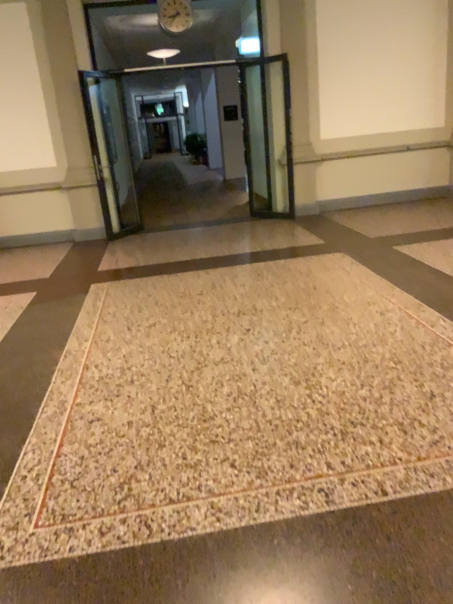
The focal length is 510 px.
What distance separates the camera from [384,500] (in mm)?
1960

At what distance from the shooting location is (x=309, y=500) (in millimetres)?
1998

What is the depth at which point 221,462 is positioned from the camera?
89.6 inches

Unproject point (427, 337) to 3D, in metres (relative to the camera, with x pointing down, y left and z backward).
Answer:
(0.28, -1.33, -3.32)

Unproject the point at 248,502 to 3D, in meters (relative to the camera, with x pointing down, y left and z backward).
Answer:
(0.83, -0.09, -2.02)

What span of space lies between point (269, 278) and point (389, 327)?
1.53 m

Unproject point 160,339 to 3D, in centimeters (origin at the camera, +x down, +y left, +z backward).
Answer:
(32, 47, -368)

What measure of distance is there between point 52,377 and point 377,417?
80.2 inches

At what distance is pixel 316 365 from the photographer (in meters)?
3.08

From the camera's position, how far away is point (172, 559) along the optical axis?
1783 mm

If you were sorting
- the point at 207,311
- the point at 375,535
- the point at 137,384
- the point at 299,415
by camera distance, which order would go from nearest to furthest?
1. the point at 375,535
2. the point at 299,415
3. the point at 137,384
4. the point at 207,311

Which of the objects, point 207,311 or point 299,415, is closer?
point 299,415

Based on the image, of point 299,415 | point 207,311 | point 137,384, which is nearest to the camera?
point 299,415

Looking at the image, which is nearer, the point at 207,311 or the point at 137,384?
the point at 137,384

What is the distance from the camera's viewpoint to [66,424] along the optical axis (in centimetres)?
270

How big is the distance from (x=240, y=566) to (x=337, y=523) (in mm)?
398

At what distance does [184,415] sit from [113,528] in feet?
2.63

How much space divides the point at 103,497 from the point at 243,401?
919mm

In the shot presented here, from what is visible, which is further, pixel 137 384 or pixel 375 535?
pixel 137 384

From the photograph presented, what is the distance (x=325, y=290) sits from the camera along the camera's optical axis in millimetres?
4398

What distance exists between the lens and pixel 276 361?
10.5 ft

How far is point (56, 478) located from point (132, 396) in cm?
74

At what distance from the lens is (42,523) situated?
2.01 metres
